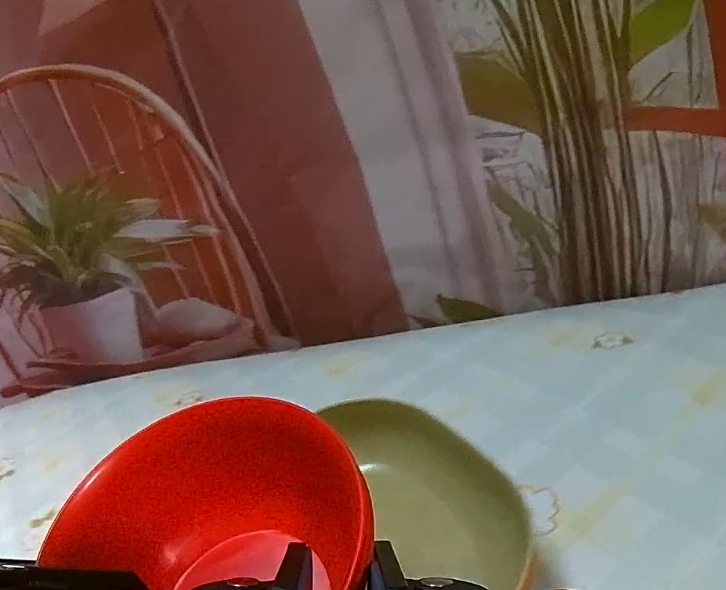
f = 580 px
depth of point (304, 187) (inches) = 18.8
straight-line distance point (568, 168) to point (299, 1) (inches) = 9.1
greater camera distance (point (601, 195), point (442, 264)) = point (442, 264)
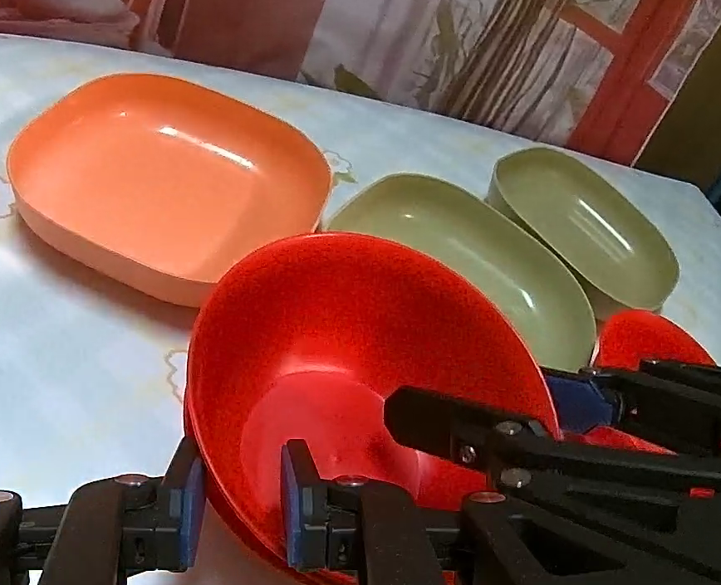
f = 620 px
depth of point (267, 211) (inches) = 12.7
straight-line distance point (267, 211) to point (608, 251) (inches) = 10.5
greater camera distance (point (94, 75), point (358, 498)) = point (94, 75)
